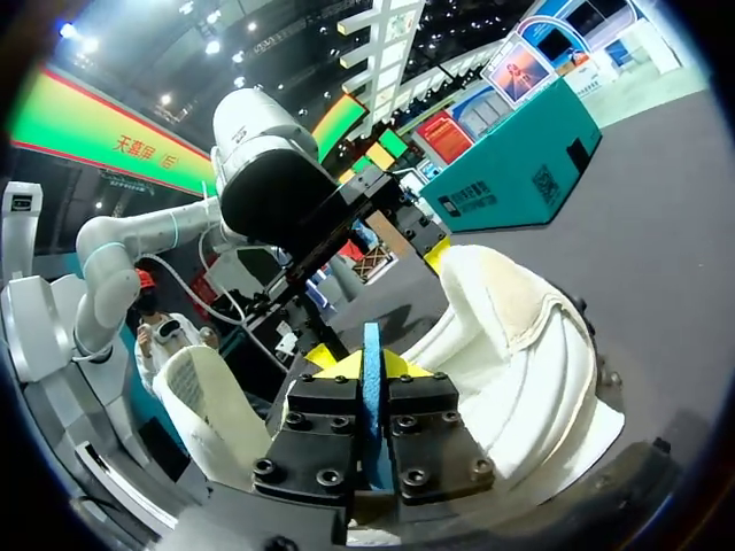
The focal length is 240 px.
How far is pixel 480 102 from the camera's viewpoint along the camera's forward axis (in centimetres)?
593.3

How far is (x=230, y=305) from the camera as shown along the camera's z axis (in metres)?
1.94

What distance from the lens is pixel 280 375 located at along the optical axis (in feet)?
6.15

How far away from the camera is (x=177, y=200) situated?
16.397 ft

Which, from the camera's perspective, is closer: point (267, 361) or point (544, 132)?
point (544, 132)

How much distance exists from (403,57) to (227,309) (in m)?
8.13

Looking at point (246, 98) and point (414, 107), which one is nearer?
point (246, 98)

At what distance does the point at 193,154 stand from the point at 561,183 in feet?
22.10

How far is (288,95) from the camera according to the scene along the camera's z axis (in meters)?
5.07

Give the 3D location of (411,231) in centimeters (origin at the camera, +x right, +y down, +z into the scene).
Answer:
(2.5, -2.1, 15.2)

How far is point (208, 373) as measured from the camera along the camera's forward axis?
0.302 ft

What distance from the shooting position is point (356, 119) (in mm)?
6370

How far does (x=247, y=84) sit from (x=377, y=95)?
4.28 m

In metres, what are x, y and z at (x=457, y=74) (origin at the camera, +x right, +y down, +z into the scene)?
(3.043, -6.844, 6.386)

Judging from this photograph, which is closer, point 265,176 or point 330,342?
point 265,176

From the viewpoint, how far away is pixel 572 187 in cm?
26.0

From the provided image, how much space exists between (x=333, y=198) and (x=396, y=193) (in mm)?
45

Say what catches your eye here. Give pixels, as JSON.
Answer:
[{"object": "blue insole", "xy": [371, 340]}]
